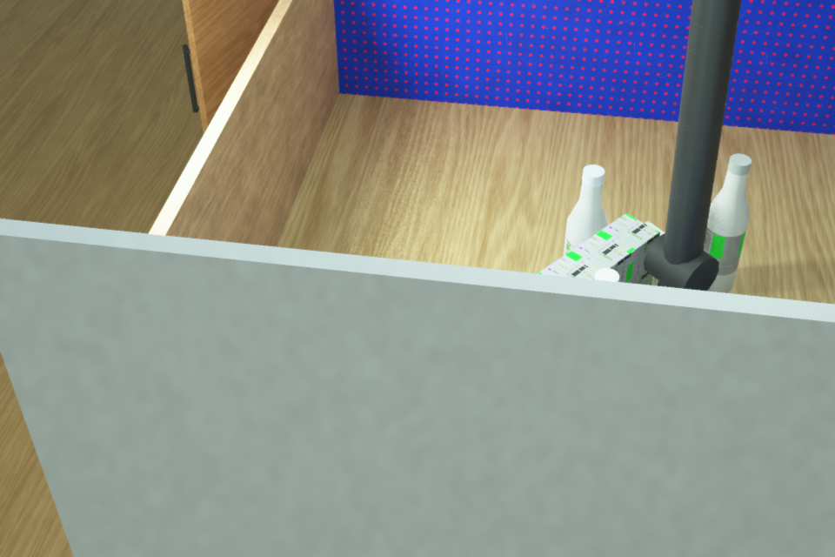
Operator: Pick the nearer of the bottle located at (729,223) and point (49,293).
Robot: point (49,293)
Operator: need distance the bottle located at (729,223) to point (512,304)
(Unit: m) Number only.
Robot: 0.86
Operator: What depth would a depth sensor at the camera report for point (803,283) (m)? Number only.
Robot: 1.72
